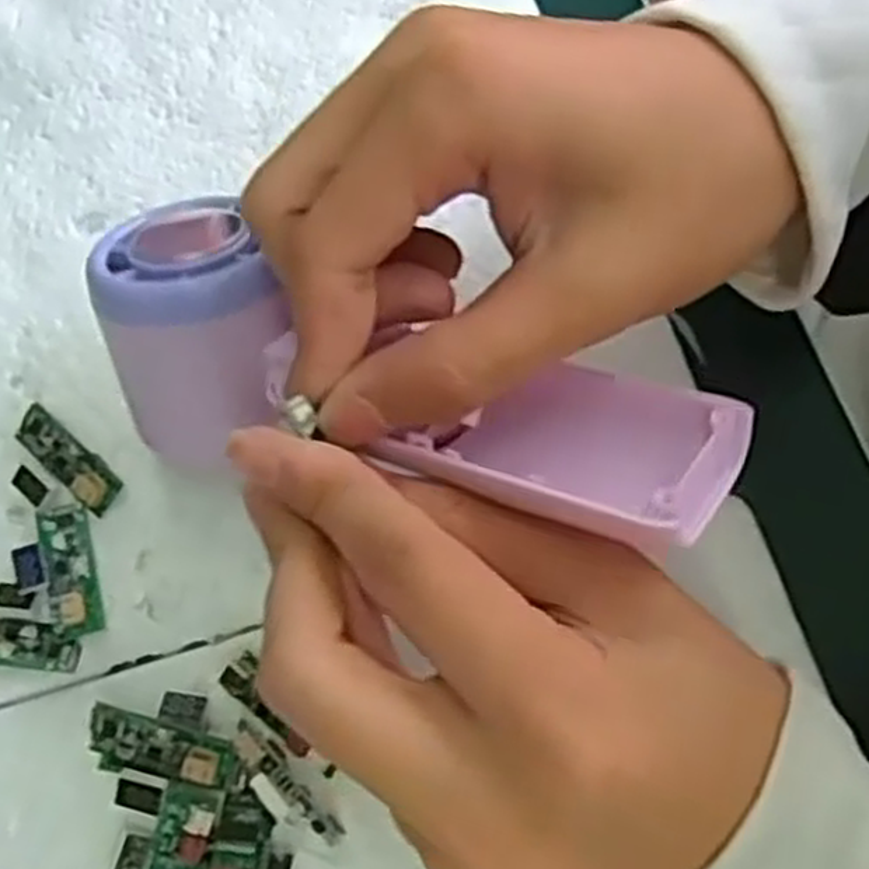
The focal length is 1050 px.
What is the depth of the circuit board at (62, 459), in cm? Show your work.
Edges: (22, 418), (113, 502)
Real size ≈ 3.7 cm
Size in the image = sqrt((113 - 22)^2 + (502 - 418)^2) = 124 px
Distance = focal length * real size / size in the image = 1050 * 3.7 / 124 = 31.3 cm
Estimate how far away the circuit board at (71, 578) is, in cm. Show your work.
Edges: (59, 505), (80, 636)
Real size ≈ 3.8 cm
Size in the image = sqrt((80 - 59)^2 + (636 - 505)^2) = 133 px
Distance = focal length * real size / size in the image = 1050 * 3.8 / 133 = 30.0 cm
